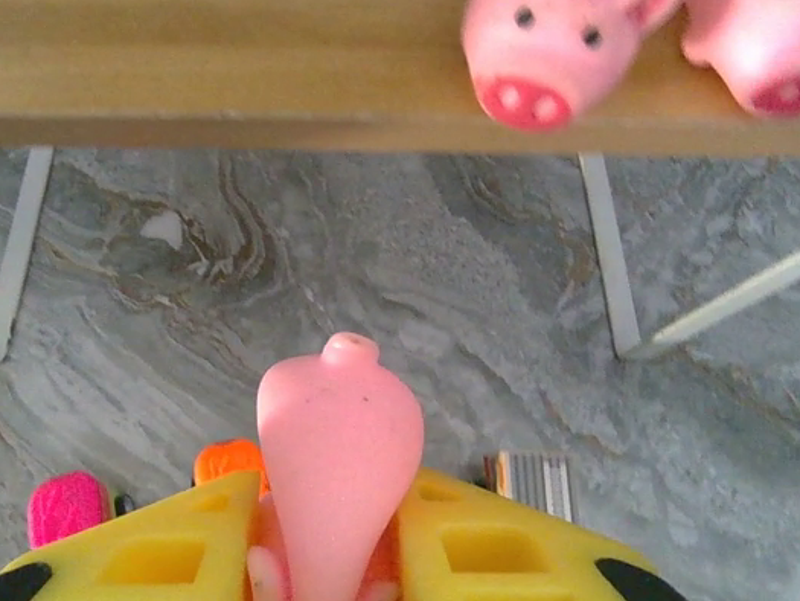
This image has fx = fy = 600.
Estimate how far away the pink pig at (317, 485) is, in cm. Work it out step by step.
Actual size ≈ 1.8 cm
Opposite edges: (270, 482), (405, 491)
Apparent size = √((405 - 270)² + (491 - 482)²) = 135 px
Depth = focal length · actual size / apparent size = 600 · 1.8 / 135 = 8.0 cm
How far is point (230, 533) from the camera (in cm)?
7.0
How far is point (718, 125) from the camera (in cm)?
11.8
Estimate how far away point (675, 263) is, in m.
0.283
